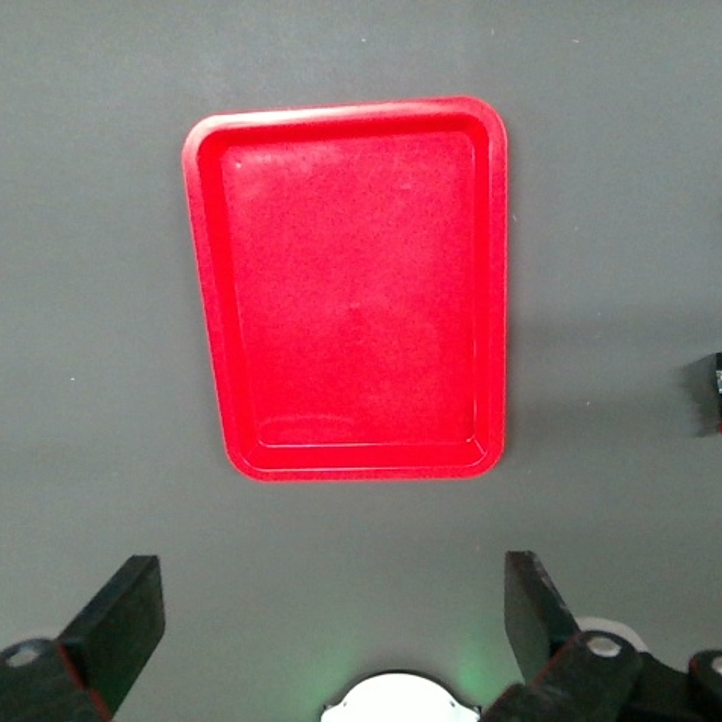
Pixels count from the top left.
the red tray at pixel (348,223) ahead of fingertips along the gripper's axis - 36.5cm
